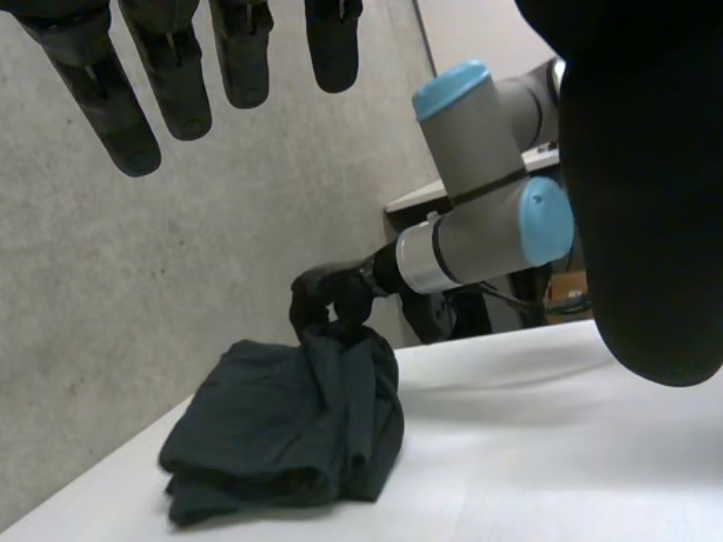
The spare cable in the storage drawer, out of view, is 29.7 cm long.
Which of the two, the dark cloth at (282, 432) or the surface at (640, 498), is further from the camera?
the dark cloth at (282, 432)

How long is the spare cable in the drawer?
The spare cable is 29.7 cm long.

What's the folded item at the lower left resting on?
It's resting on a white tabletop.

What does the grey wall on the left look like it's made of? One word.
Concrete

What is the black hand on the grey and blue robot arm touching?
It's touching a dark folded cloth.

